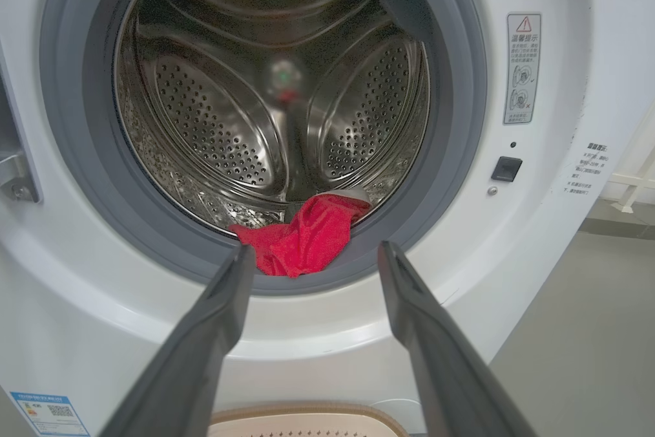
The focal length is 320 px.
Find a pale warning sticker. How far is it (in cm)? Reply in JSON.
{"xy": [522, 68], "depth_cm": 23.1}
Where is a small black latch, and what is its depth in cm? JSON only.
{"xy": [506, 169], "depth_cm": 27.3}
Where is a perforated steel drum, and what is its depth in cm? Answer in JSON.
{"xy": [216, 120], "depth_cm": 57.3}
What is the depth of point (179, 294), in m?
0.310
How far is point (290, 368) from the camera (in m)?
0.359
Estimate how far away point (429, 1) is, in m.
0.203
